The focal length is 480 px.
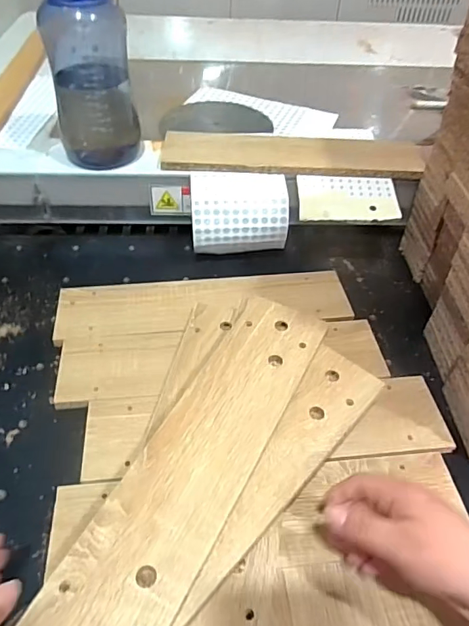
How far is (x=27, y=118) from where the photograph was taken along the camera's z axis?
724 millimetres

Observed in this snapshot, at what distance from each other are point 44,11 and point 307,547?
62.2 cm

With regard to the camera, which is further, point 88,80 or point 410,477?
point 88,80

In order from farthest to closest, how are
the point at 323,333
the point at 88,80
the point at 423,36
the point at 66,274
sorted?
the point at 423,36 > the point at 66,274 > the point at 88,80 > the point at 323,333

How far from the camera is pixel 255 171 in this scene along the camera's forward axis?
65.9 cm

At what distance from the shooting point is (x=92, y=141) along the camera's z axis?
0.601 metres

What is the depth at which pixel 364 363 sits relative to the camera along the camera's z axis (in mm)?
562

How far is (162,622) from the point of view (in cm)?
32.0

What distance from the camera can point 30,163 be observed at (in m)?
0.652

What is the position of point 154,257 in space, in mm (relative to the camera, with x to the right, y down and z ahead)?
(-117, -81, 697)

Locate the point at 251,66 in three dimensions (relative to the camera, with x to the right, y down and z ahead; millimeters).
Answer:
(32, -471, 908)

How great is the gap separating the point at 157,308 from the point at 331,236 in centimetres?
31.0

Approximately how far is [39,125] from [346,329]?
1.769 ft

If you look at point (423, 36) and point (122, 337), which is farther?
point (423, 36)

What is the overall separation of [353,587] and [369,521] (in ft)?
0.326

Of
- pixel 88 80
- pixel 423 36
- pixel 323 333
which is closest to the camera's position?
pixel 323 333

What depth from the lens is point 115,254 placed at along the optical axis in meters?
0.696

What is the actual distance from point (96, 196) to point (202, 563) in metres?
0.509

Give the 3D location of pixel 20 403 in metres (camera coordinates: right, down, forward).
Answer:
(-0.233, 0.098, 0.517)

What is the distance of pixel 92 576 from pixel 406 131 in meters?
0.763

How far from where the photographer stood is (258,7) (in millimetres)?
1991

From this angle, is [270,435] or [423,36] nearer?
[270,435]

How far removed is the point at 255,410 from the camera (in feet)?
1.440
